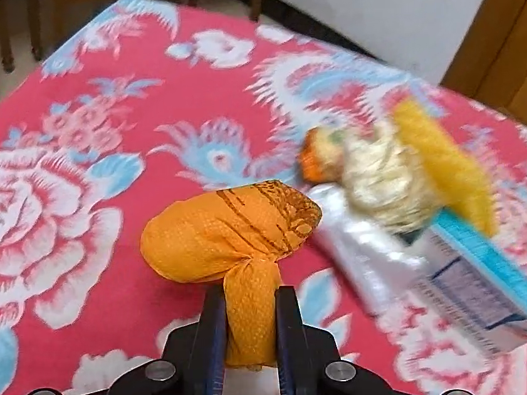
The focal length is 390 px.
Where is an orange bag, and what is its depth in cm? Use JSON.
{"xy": [230, 235], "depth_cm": 11.9}
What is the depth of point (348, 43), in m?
1.580
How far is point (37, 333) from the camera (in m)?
0.144
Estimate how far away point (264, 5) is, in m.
1.802
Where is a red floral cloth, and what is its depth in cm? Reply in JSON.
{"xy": [17, 283], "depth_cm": 15.5}
